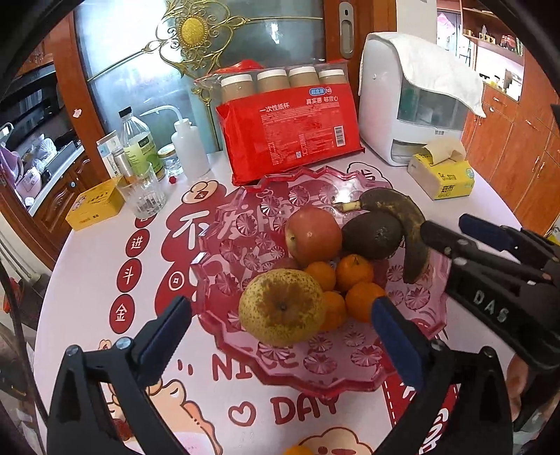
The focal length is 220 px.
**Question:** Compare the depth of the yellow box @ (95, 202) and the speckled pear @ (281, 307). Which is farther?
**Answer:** yellow box

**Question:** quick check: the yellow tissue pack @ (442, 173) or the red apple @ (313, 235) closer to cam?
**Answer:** red apple

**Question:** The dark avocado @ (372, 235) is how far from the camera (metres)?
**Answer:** 0.220

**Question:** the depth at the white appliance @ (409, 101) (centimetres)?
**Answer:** 28.3

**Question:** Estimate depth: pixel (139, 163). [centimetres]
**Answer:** 37.9

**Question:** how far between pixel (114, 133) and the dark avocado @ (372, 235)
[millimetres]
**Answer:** 618

